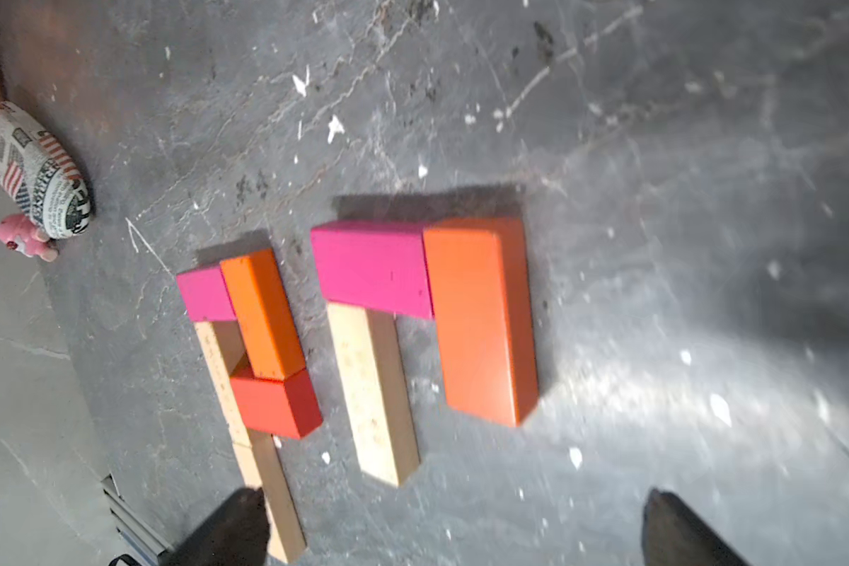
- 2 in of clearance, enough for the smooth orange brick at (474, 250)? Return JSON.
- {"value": true}
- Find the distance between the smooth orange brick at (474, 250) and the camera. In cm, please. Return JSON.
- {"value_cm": 14.4}
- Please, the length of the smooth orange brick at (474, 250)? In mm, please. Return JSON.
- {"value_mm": 63}
